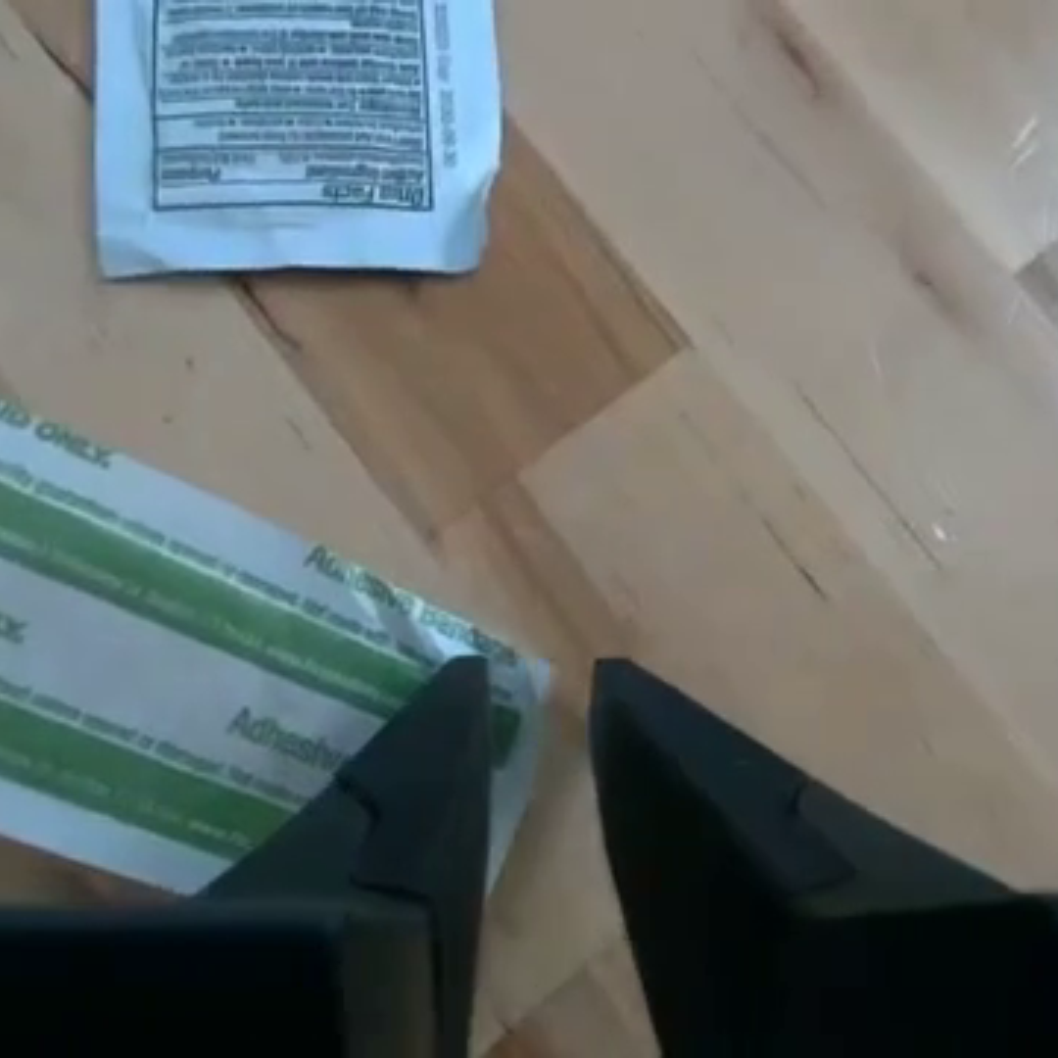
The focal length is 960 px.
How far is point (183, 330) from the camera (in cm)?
11.6
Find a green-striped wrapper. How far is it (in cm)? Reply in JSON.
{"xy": [63, 601], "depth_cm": 10.7}
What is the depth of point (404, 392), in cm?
11.8
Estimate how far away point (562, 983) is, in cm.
10.9
